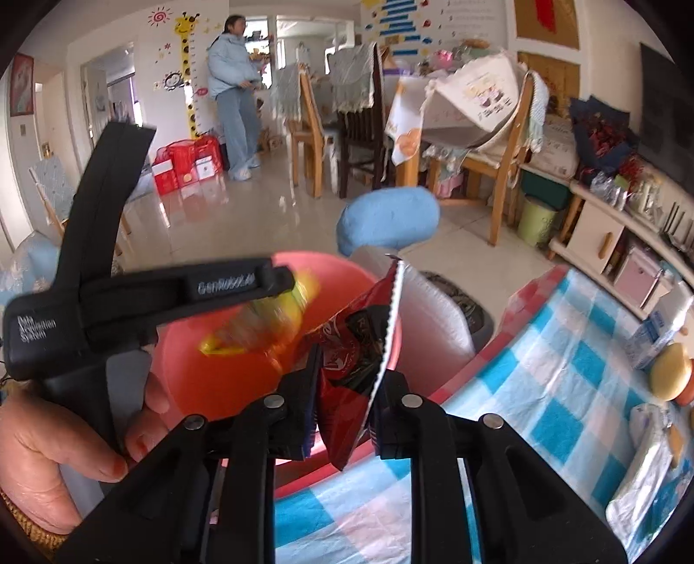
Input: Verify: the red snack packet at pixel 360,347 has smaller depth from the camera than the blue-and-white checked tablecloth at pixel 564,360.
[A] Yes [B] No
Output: A
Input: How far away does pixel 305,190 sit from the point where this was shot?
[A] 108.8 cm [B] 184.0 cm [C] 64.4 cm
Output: B
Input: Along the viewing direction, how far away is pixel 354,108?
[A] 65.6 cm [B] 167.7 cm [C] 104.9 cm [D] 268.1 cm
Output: C
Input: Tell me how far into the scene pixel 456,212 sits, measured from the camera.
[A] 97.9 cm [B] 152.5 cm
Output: B
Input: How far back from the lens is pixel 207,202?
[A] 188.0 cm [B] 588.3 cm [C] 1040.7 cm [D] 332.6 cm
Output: A
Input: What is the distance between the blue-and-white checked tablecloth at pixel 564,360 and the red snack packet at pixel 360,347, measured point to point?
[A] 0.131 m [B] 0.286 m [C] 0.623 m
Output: B
